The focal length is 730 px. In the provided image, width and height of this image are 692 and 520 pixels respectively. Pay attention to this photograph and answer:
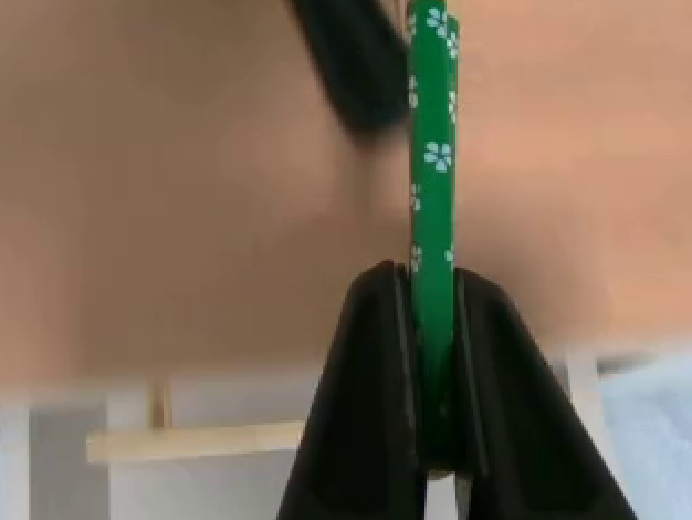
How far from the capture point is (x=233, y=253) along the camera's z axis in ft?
0.623

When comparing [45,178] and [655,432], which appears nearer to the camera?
[45,178]

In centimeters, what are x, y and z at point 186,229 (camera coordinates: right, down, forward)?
(-4.2, -0.8, 19.1)

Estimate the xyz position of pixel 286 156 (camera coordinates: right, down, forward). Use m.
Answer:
(-0.016, -0.028, 0.196)

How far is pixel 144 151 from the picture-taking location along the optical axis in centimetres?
19.6

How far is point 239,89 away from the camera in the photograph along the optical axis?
0.201 metres

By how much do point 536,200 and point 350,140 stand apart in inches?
2.06

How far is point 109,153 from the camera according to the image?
0.195m

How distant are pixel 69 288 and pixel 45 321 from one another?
10mm

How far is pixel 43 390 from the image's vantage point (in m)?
0.183

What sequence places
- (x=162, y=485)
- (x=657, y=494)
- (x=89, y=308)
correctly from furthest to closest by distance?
(x=657, y=494), (x=162, y=485), (x=89, y=308)

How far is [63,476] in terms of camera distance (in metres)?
0.438

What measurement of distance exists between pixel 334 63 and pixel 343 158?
0.024 meters

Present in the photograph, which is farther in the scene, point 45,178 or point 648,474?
point 648,474

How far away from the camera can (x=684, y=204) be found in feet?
0.638

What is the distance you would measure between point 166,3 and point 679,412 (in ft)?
2.888

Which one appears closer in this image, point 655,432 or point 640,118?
point 640,118

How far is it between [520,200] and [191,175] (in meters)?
0.088

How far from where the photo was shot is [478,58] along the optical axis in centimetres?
20.4

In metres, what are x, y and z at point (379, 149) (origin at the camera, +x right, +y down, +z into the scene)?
(0.009, -0.030, 0.197)

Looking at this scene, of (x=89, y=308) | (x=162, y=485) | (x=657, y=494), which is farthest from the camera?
(x=657, y=494)

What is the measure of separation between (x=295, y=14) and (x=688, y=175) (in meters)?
0.118

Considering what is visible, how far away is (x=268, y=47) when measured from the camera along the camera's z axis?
0.204 meters
